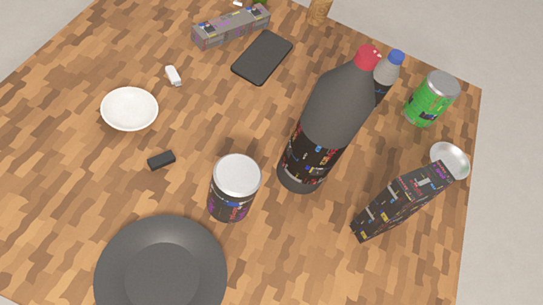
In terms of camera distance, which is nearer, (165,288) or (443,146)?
(165,288)

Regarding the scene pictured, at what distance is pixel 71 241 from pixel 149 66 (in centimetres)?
37.0

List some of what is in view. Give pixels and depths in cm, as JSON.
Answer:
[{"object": "bowl", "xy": [129, 109], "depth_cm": 75.7}, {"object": "can", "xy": [233, 187], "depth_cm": 60.3}, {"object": "phone", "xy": [262, 57], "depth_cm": 89.7}, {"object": "block", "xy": [161, 160], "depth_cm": 70.5}]

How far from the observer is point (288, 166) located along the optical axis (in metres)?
0.704

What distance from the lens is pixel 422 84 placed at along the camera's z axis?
84.6 cm

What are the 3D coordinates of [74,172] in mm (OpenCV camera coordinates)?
(-318, 33, 675)

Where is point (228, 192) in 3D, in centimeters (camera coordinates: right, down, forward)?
(-6.1, 5.7, 59.9)

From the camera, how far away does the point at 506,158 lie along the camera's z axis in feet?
6.850

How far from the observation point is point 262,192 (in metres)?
0.734

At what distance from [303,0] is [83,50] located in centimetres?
179.4

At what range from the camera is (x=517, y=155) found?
6.938ft

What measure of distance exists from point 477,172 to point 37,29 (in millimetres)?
2122

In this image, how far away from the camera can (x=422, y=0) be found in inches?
104.56

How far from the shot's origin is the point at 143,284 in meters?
0.606

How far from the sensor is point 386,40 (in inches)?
92.92

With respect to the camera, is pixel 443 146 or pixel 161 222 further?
pixel 443 146

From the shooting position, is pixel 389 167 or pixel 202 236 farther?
pixel 389 167

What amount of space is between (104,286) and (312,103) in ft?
1.276
